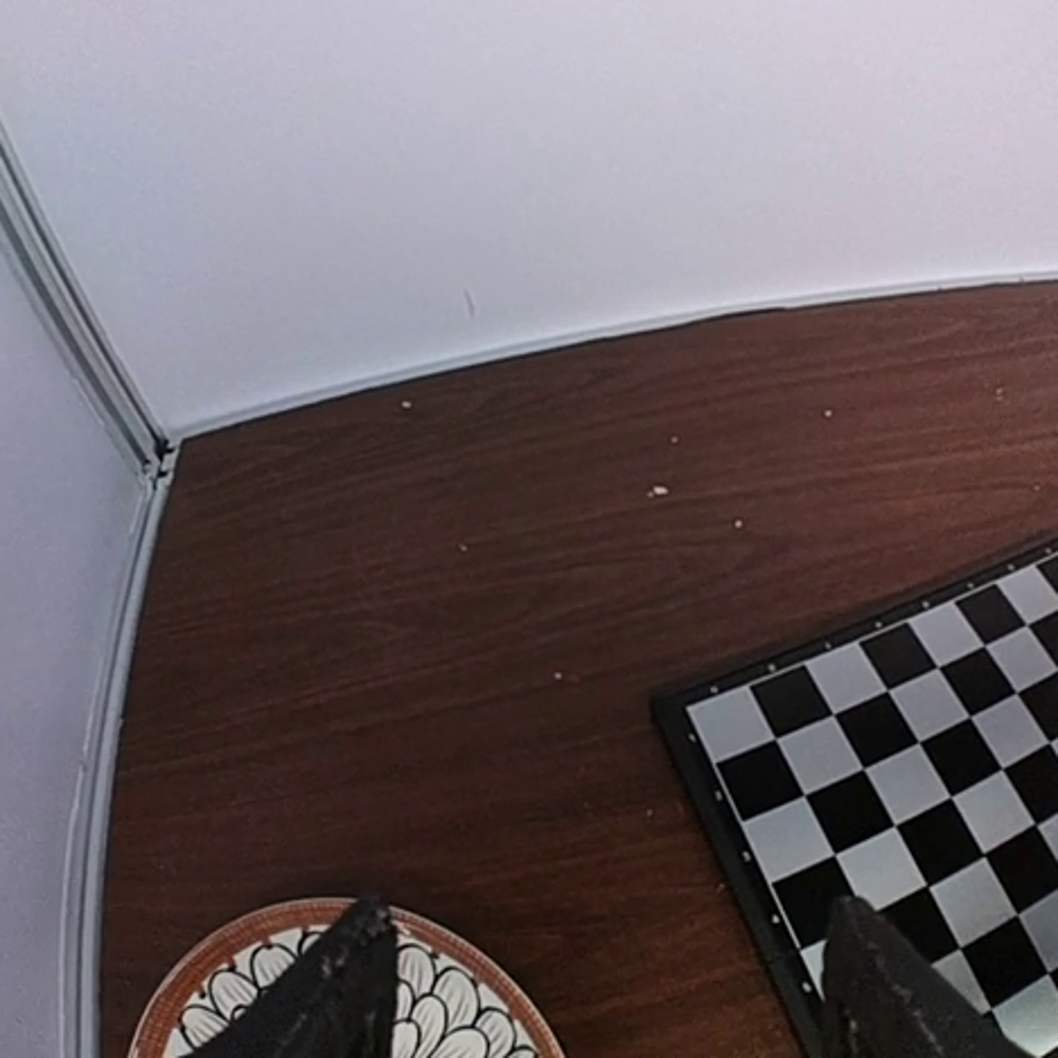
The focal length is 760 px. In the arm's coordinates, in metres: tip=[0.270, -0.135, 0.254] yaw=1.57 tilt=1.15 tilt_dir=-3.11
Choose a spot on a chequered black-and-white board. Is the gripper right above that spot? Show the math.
Chequered black-and-white board: at (982, 761)
Spot straight below the gripper: (655, 1049)
Error right in the picture ≈ 0.161 m
Error up in the picture ≈ 0.117 m
Picture right, in the arm's axes = (cos(yaw), sin(yaw)) = (cos(1.57), sin(1.57)) = (0.001, 1.000)
Picture up, in the arm's axes = (-sin(yaw), cos(yaw)) = (-1.000, 0.001)
Move = error right × picture right + error up × picture up = 0.161 × (0.001, 1.000) + 0.117 × (-1.000, 0.001) = (-0.117, 0.161) m
New position = tip + move = (0.270, -0.135) + (-0.117, 0.161) = (0.153, 0.026) m
Distance to move = √((-0.117)² + 0.161²) = 0.199 m
Lined up (within 0.02 m)? 0.199 ≥ 0.02, so no
